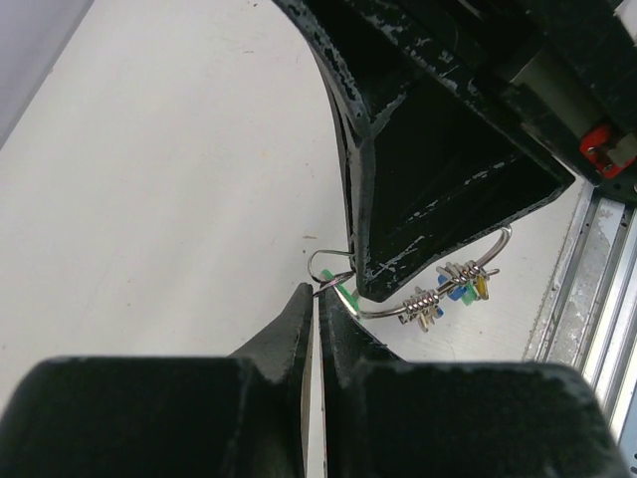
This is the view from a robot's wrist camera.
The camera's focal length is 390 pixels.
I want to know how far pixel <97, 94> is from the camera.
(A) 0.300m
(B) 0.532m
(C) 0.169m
(B)
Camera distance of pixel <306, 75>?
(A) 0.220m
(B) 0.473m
(B)
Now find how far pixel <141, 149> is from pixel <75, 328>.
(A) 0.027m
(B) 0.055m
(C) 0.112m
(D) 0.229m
(D)
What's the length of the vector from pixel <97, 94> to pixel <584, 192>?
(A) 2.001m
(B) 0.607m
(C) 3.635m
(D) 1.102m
(B)
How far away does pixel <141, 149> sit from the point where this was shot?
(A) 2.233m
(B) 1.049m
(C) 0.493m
(C)
